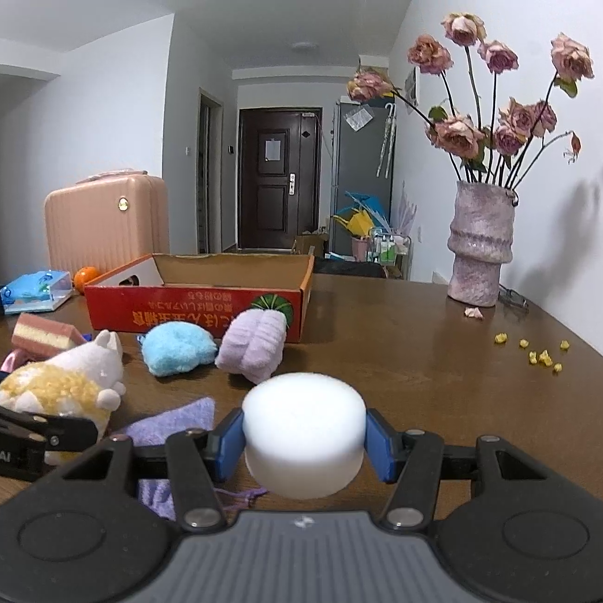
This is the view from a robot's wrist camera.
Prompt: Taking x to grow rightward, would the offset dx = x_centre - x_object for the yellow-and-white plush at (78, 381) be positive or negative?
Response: positive

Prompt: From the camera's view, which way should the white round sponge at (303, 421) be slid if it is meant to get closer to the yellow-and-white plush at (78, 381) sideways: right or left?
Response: left

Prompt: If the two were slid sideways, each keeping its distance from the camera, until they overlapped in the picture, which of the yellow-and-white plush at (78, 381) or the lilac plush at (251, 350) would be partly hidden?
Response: the lilac plush

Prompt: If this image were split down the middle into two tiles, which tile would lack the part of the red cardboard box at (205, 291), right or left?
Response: right

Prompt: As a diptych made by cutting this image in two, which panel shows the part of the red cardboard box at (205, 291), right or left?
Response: left

